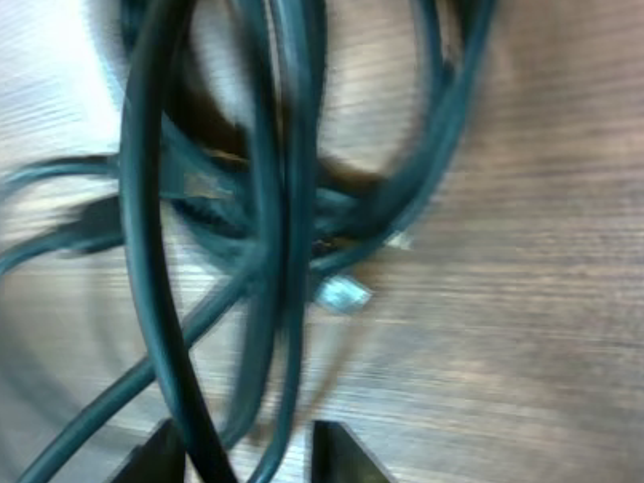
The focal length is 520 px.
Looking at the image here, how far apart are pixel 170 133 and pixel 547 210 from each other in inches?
4.09

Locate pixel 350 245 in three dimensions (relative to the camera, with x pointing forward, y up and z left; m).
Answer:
(0.146, -0.001, -0.007)

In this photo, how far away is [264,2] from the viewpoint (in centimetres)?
13.9

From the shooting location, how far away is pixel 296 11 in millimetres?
136

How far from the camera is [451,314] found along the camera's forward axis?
14.3cm

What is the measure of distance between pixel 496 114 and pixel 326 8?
51 mm

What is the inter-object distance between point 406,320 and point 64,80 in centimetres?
14.0

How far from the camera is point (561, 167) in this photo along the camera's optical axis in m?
0.126

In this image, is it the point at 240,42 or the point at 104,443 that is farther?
the point at 104,443

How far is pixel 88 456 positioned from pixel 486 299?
180 mm

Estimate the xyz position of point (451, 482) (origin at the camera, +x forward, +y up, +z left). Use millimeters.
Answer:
(153, -70, -37)

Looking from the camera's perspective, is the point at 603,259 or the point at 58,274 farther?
the point at 58,274

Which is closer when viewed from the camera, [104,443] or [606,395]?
[606,395]

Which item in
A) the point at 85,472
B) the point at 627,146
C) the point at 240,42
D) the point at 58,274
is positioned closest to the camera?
the point at 627,146

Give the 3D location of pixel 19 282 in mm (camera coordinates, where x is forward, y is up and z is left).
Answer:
(205, -17, 128)

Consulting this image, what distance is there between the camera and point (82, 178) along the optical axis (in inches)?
7.06

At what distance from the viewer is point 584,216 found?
0.127 m

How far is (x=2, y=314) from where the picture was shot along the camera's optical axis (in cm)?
21.4

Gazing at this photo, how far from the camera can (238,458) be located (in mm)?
179

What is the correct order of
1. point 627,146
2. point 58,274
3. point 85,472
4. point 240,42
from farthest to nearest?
point 85,472, point 58,274, point 240,42, point 627,146

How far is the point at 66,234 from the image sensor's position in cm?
18.9

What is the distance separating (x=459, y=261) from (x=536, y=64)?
4.9cm

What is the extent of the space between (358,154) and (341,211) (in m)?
0.016
